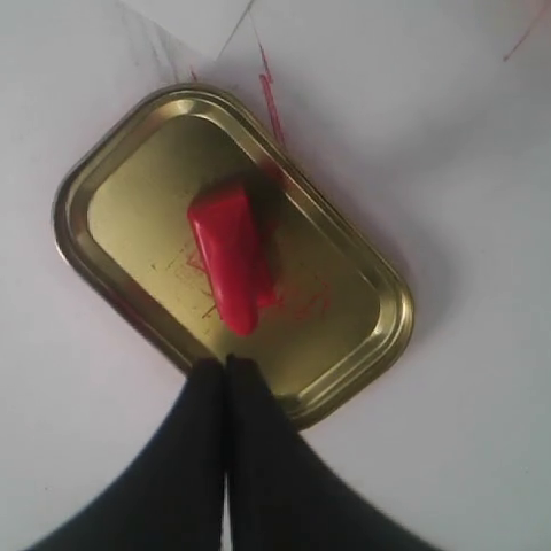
the white paper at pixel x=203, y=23 along-axis distance ahead of gripper: 10.8 cm
the white paper alignment move from the gripper axis: left 0.6 cm, up 7.6 cm
